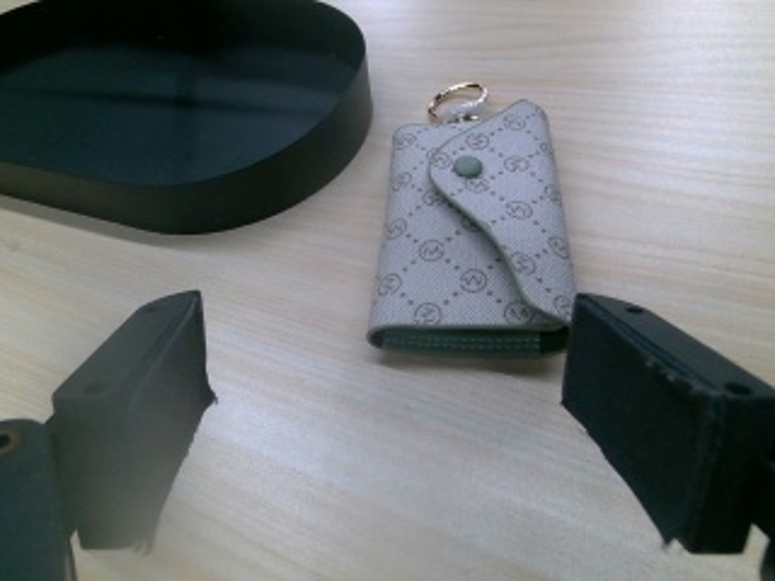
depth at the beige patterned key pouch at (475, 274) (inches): 6.6
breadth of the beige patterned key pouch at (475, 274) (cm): 5.9
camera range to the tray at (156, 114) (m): 0.293
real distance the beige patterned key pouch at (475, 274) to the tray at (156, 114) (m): 0.214
